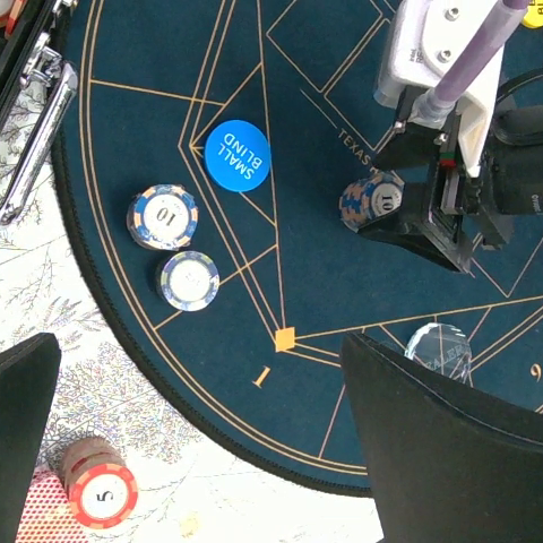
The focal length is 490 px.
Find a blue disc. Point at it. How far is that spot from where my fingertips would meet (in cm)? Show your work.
Where the fingertips would meet: pixel (202, 338), depth ≈ 14.9 cm
Blue disc: pixel (238, 147), depth ≈ 34.2 cm
Ahead = object depth − fingertip depth = 34.2 − 14.9 = 19.3 cm
Right of the fingertips ≈ 2.2 cm
Down from the fingertips ≈ -10.9 cm
Total distance = √(ahead² + right² + down²) = √(19.3² + 2.2² + (-10.9)²) = 22.3 cm
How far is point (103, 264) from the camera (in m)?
0.322
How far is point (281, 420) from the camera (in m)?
0.367
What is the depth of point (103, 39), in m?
0.314
